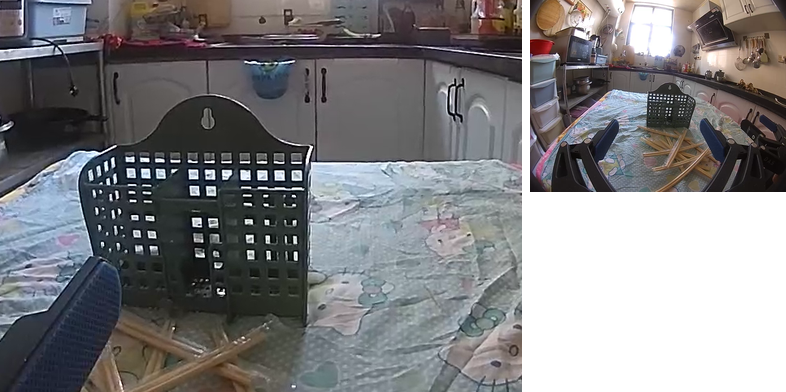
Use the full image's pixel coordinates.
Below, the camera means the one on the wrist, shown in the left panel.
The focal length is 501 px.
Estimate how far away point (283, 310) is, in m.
0.362
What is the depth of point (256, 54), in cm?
182.3
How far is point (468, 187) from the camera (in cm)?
66.3
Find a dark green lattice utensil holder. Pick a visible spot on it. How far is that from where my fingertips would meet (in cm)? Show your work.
Where the fingertips would meet: pixel (329, 264), depth ≈ 12.9 cm
Dark green lattice utensil holder: pixel (208, 232), depth ≈ 35.4 cm
Forward = object depth - fingertip depth = 35.4 - 12.9 = 22.5 cm
Right of the fingertips ≈ -8.7 cm
Down from the fingertips ≈ 4.1 cm
Straight-line distance = √(forward² + right² + down²) = √(22.5² + (-8.7)² + 4.1²) = 24.5 cm
